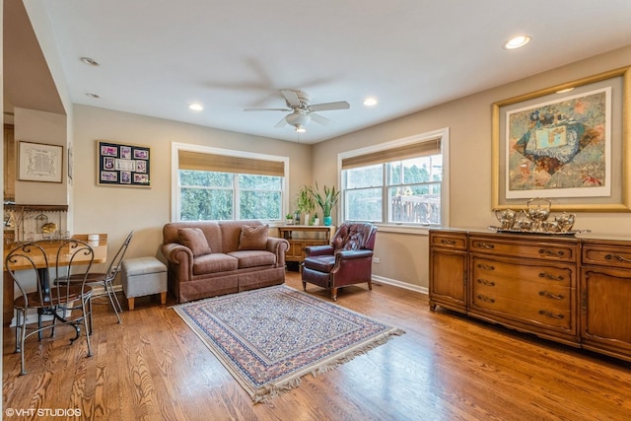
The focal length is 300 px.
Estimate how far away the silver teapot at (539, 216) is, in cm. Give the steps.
Edges: (538, 197), (538, 230)
Actual size: about 31.8 cm
Apparent size = 230 - 197 = 33 px
Distance from the camera = focal length * actual size / apparent size = 300 * 31.8 / 33 = 289.1 cm
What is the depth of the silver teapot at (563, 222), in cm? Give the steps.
Edges: (554, 220), (575, 220)
Actual size: about 18.4 cm
Apparent size = 575 - 554 = 21 px
Distance from the camera = focal length * actual size / apparent size = 300 * 18.4 / 21 = 262.9 cm
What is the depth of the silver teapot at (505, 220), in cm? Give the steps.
Edges: (493, 213), (517, 213)
Actual size: about 23.9 cm
Apparent size = 517 - 493 = 24 px
Distance from the camera = focal length * actual size / apparent size = 300 * 23.9 / 24 = 298.8 cm
